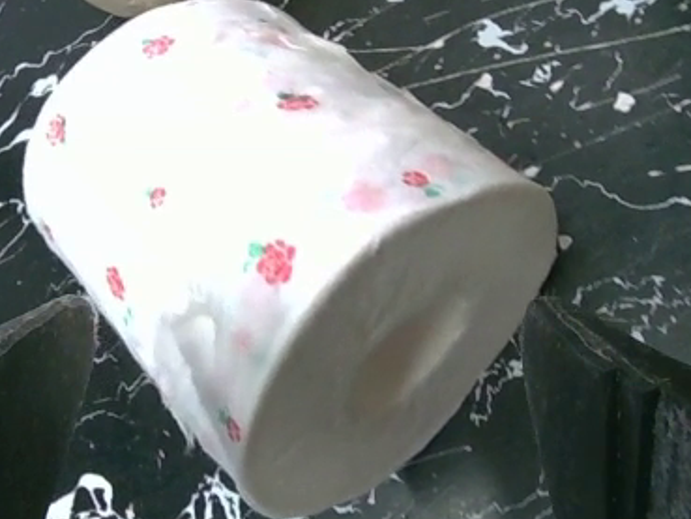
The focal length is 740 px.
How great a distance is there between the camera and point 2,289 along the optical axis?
36.3 cm

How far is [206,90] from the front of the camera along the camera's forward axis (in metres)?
0.183

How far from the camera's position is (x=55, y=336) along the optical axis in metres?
0.128

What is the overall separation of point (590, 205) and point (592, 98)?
36 mm

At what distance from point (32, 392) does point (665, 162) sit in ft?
0.610

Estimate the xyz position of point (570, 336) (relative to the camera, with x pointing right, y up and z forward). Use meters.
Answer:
(0.037, -0.012, 0.121)

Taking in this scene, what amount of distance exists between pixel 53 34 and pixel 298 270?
31.7 cm

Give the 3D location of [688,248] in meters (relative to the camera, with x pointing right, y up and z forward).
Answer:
(0.099, 0.003, 0.212)

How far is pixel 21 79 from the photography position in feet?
1.319

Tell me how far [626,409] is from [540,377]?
0.127 ft

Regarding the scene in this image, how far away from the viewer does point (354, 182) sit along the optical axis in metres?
0.156

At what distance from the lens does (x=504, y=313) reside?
211 mm

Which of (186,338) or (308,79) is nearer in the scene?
(186,338)

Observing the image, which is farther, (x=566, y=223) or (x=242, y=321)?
(x=566, y=223)

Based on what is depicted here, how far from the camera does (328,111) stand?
0.174 meters

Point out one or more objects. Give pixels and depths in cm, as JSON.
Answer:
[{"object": "flower-printed white roll", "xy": [270, 240], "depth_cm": 15.4}]

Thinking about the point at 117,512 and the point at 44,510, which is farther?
the point at 117,512

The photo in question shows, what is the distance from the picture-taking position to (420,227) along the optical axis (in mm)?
153
